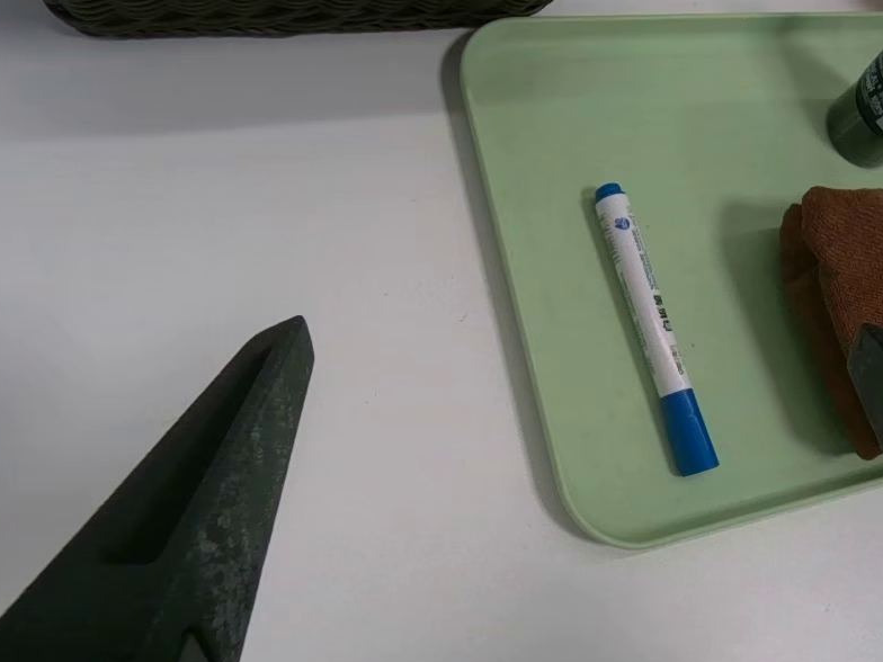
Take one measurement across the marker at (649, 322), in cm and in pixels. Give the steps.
Physical size ≈ 14.3 cm
Edge pixels: (604, 184), (699, 472)
Size in pixels = √((699 − 604)² + (472 − 184)²) = 303 px
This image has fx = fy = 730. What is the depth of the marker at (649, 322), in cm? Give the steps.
Distance from the camera = focal length × physical size ÷ size in pixels = 730 × 14.3 ÷ 303 = 34.5 cm
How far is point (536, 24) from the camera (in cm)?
37.3
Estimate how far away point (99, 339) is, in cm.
29.0
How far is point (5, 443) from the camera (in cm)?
27.2
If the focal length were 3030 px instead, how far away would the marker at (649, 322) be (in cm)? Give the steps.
Distance from the camera = focal length × physical size ÷ size in pixels = 3030 × 14.3 ÷ 303 = 143.0 cm
